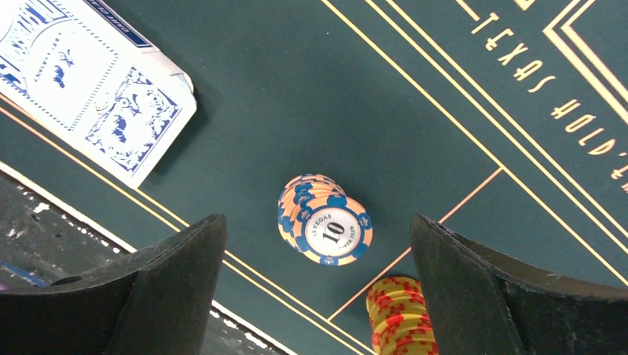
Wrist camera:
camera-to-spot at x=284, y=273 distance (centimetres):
21.1
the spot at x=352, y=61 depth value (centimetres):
16.1
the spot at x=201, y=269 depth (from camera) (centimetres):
11.4
